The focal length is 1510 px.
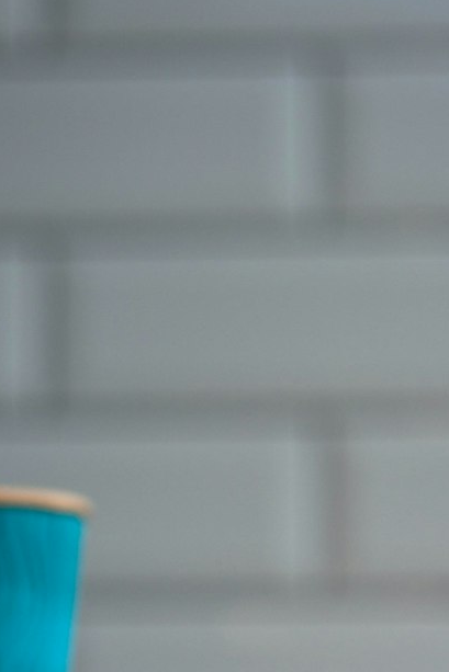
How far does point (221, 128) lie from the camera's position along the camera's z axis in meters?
1.10

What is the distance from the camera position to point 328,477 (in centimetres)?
107

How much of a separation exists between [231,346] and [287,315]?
0.15ft

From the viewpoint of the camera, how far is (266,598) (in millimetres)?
1055

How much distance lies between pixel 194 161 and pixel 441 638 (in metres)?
0.38

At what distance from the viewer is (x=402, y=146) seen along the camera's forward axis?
111cm

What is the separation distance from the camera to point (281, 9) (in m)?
1.12

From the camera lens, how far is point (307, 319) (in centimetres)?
109

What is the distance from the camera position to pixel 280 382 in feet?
3.53

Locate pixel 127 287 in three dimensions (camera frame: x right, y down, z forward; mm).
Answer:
(-69, -35, 1084)

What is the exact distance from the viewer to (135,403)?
3.52ft

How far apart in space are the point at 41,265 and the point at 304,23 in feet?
0.85

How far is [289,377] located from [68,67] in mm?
278

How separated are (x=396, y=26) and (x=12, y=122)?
0.29m

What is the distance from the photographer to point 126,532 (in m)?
1.05

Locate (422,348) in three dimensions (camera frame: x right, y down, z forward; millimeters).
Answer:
(140, 9, 1086)

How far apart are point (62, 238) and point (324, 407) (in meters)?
0.22

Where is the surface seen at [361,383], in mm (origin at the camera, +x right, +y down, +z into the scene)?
(97, 34, 1083)
